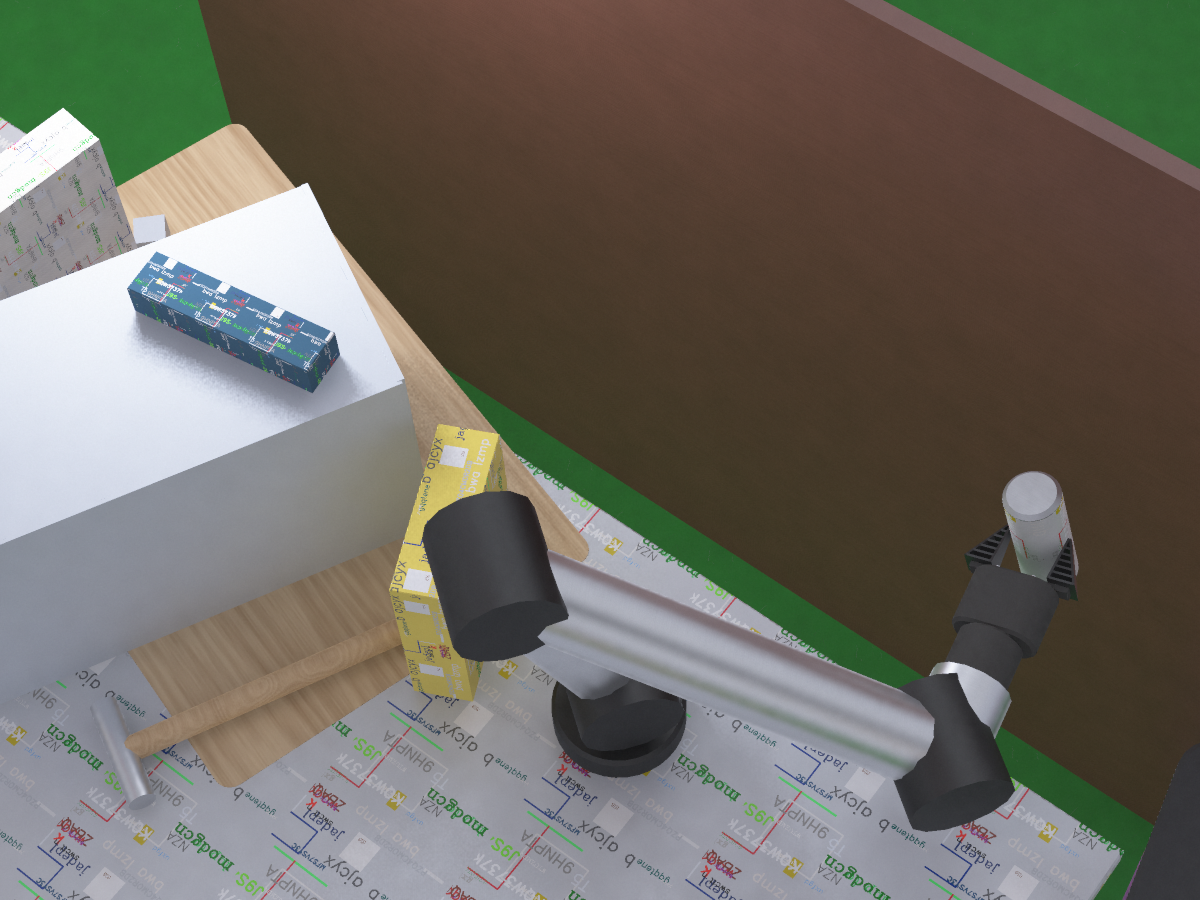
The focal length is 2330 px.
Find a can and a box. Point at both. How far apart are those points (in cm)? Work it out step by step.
Can: at (1037, 521), depth: about 206.4 cm
Box: at (234, 321), depth: about 208.6 cm
Gap in the image plane: about 73.6 cm
Depth gap = 208.6 - 206.4 = 2.2 cm
Total distance = sqrt(gap in the image plane^2 + depth gap^2) = sqrt(73.6^2 + 2.2^2) = 73.6 cm
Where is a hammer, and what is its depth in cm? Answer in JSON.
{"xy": [222, 709], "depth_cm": 219.7}
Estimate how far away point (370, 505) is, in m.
2.236
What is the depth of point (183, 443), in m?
2.066
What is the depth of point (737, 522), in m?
3.029
